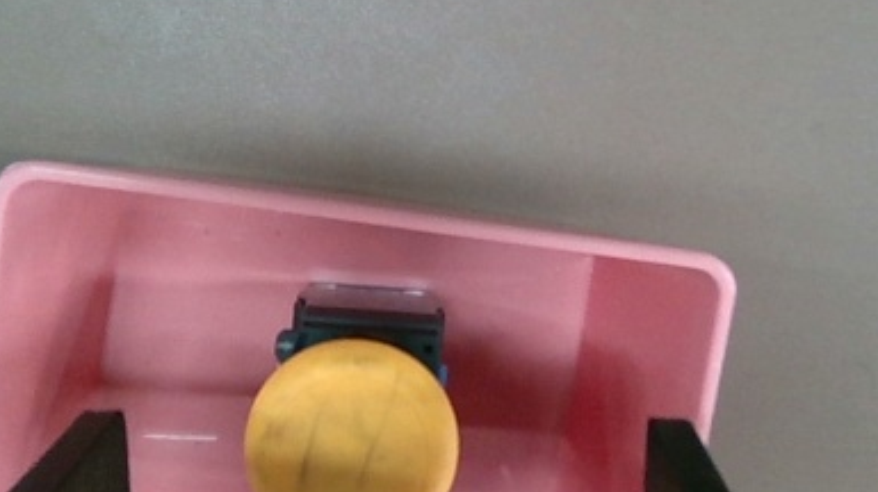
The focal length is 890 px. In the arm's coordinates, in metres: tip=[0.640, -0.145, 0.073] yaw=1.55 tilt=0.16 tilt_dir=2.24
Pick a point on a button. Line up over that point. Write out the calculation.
Button: pixel (354, 443)
Where the gripper would land: (394, 440)
Error right in the picture ≈ -0.007 m
Error up in the picture ≈ 0.004 m
Picture right, in the arm's axes = (cos(yaw), sin(yaw)) = (cos(1.55), sin(1.55)) = (0.021, 1.000)
Picture up, in the arm's axes = (-sin(yaw), cos(yaw)) = (-1.000, 0.021)
Move = error right * picture right + error up * picture up = -0.007 * (0.021, 1.000) + 0.004 * (-1.000, 0.021) = (-0.004, -0.007) m
New position = tip + move = (0.640, -0.145) + (-0.004, -0.007) = (0.636, -0.152) m
Distance to move = sqrt((-0.004)^2 + (-0.007)^2) = 0.008 m
Lined up to begin with (within 0.02 m)? 0.008 < 0.02, so yes
